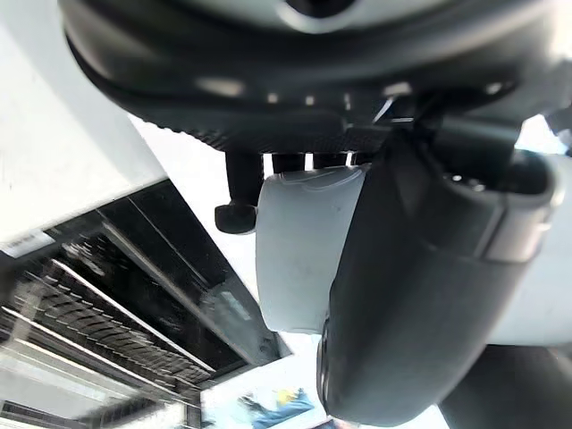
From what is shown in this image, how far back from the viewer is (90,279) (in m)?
0.42

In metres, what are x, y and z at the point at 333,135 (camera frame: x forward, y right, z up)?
(0.062, 0.008, 0.021)

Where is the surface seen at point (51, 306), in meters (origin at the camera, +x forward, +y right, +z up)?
(0.414, -0.384, -0.124)

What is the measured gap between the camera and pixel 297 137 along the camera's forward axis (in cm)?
6.7

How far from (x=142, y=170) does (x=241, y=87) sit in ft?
1.07

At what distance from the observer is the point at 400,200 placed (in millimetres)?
51

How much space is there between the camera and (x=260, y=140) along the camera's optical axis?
2.83 inches

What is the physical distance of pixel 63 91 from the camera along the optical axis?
0.827 ft

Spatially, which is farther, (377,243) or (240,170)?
(240,170)

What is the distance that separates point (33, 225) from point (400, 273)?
0.45 meters

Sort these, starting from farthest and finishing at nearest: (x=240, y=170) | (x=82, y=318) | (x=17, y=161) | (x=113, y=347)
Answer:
1. (x=113, y=347)
2. (x=82, y=318)
3. (x=17, y=161)
4. (x=240, y=170)

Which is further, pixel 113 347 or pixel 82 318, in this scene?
pixel 113 347

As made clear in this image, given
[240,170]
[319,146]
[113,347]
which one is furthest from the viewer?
[113,347]

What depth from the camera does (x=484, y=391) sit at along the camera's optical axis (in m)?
0.08

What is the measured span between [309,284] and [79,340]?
587 mm

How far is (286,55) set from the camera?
1.68 inches

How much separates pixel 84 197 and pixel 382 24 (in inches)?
15.51

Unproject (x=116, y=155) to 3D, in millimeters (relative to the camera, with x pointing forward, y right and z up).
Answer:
(303, -205, 79)

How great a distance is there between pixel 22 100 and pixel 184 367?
631 millimetres

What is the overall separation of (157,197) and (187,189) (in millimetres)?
59

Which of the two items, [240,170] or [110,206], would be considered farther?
[110,206]

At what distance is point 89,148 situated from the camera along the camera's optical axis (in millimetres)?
292

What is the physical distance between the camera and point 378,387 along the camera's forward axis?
0.07 m
